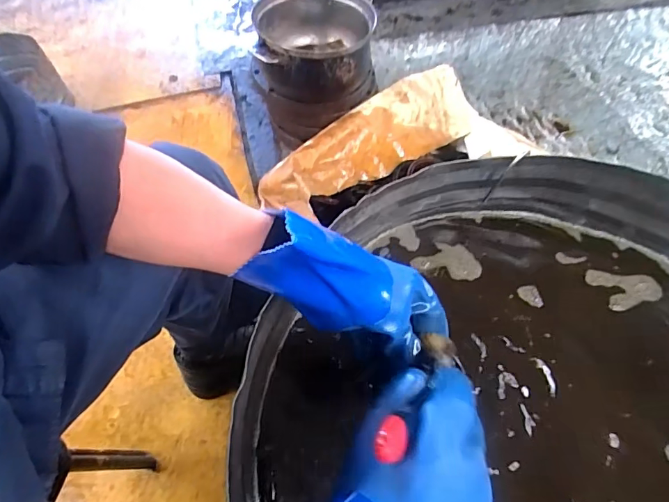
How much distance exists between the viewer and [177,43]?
129.6 centimetres

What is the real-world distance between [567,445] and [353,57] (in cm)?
68.1

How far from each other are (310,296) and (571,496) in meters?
0.314

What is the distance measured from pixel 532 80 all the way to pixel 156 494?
1184 millimetres

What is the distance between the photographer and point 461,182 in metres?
0.533

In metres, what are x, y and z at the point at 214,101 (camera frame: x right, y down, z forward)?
(-0.301, -0.377, 1.154)

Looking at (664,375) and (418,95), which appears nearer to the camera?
(664,375)

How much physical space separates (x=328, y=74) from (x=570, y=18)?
79.5 cm

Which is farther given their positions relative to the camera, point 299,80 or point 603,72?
point 603,72

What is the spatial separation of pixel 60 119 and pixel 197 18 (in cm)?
116.8

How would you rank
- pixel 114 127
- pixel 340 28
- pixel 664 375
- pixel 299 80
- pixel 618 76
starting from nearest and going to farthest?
pixel 114 127 < pixel 664 375 < pixel 299 80 < pixel 340 28 < pixel 618 76

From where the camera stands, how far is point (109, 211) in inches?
13.17

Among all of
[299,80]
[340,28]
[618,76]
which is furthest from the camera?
[618,76]

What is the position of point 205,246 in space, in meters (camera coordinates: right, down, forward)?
(-0.102, -0.003, 0.361)

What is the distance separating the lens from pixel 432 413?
0.984ft

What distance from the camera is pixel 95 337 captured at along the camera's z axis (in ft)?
1.354

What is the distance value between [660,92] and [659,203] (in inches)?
31.84

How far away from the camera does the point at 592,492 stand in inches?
16.64

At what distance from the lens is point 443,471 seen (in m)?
0.277

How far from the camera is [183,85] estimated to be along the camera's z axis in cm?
120.1

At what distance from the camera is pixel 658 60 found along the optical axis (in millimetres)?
1149

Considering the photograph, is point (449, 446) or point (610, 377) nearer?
point (449, 446)

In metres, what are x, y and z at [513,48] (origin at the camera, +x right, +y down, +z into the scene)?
(0.458, -0.518, 1.162)
